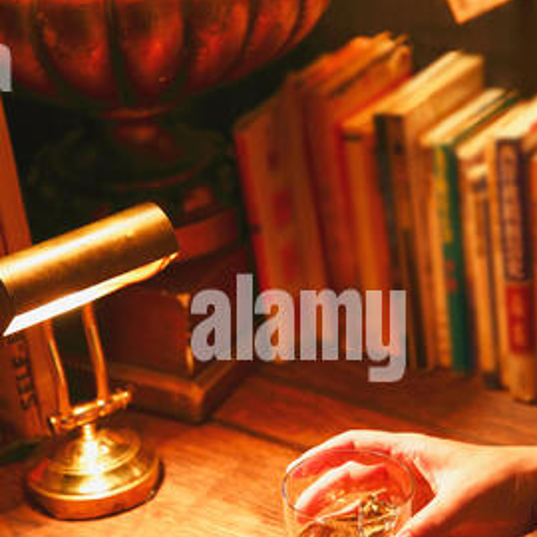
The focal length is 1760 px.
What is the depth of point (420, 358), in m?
1.192
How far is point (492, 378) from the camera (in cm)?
116.2
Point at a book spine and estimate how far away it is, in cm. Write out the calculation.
Pixel: (518, 269)
Opposite edges: (508, 140), (528, 402)
Apparent size = sqrt((528 - 508)^2 + (402 - 140)^2) = 263 px
Real size: about 16.5 cm
Depth = focal length * real size / apparent size = 1760 * 16.5 / 263 = 110.4 cm
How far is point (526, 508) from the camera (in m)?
0.952
